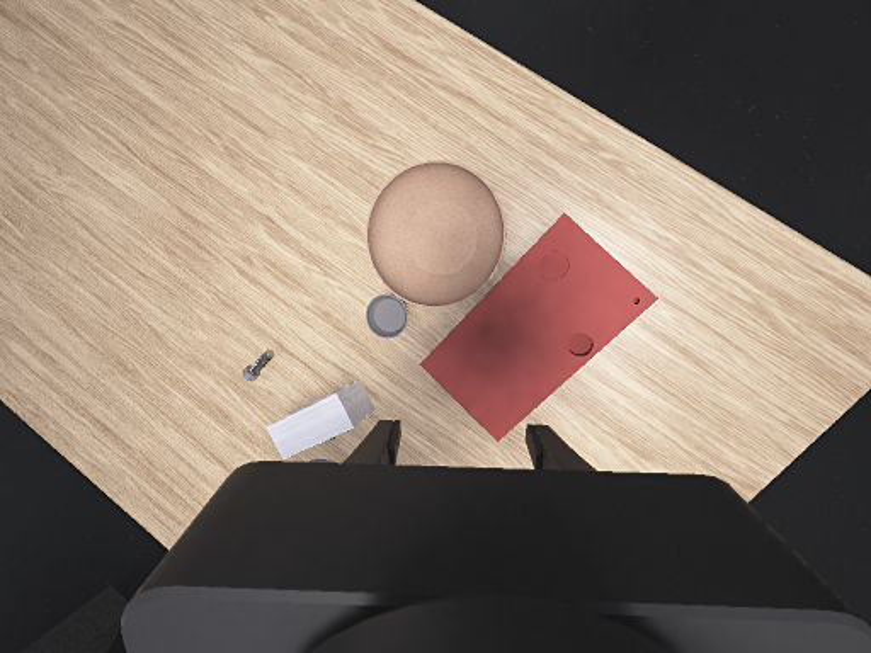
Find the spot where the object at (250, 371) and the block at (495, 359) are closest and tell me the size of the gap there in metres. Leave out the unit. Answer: 0.191
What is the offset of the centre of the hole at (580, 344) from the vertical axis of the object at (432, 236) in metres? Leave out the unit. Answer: 0.178
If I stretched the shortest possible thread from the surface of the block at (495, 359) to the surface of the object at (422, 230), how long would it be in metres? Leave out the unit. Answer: 0.009
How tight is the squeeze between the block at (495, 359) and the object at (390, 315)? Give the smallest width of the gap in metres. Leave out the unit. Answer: 0.039
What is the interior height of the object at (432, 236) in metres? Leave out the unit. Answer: 0.037
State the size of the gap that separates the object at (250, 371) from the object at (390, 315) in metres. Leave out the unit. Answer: 0.135
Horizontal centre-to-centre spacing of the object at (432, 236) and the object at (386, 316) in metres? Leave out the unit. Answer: 0.104
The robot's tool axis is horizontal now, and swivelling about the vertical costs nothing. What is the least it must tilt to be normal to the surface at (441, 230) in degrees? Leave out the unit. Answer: 90
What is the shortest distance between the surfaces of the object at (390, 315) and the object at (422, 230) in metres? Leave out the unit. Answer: 0.017
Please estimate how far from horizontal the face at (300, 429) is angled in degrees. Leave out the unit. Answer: 0
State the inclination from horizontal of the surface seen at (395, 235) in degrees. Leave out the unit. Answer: 34
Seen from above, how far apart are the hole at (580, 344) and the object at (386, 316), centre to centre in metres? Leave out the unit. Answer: 0.205
